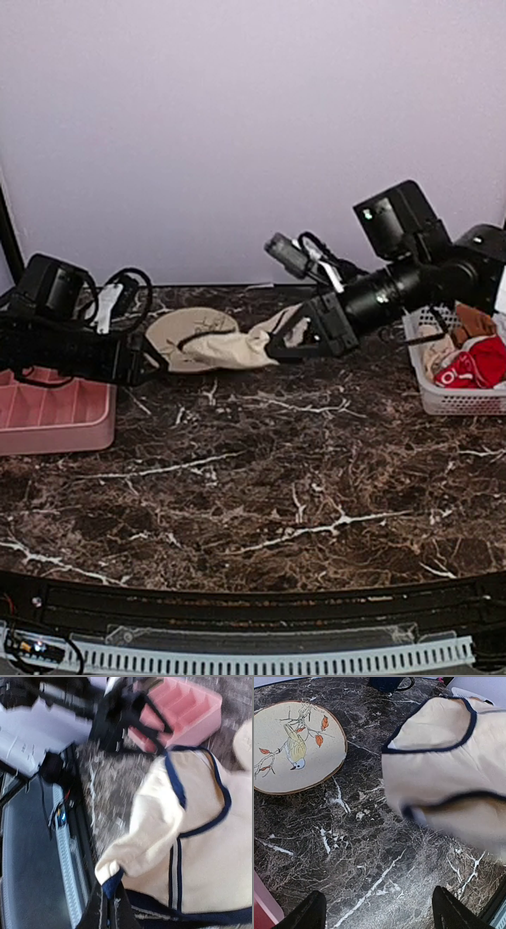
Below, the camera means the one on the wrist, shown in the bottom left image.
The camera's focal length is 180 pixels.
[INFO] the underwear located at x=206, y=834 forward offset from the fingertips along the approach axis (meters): 0.169
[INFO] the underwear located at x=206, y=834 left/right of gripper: right
